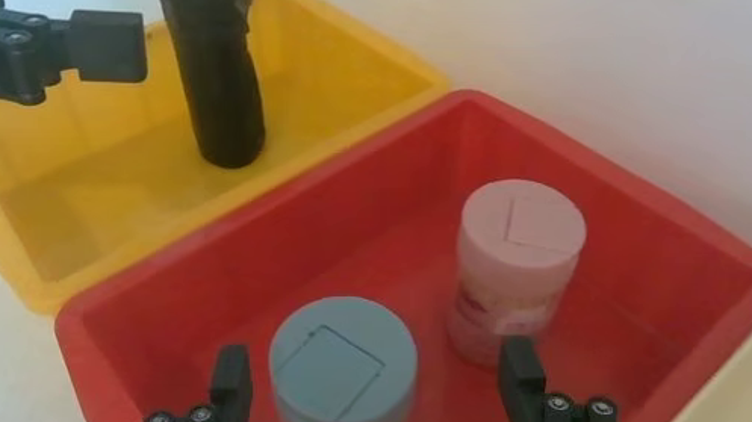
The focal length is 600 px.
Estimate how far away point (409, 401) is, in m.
0.199
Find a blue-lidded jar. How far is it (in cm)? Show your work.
Location: (342, 387)
Endpoints: (275, 395), (413, 383)
Apparent span = √((413 − 275)² + (395 − 383)²) = 139 px
Physical span ≈ 4.5 cm
Depth = focal length × physical span / apparent span = 600 × 4.5 / 139 = 19.4 cm
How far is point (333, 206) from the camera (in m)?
0.294
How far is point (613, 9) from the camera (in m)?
0.321
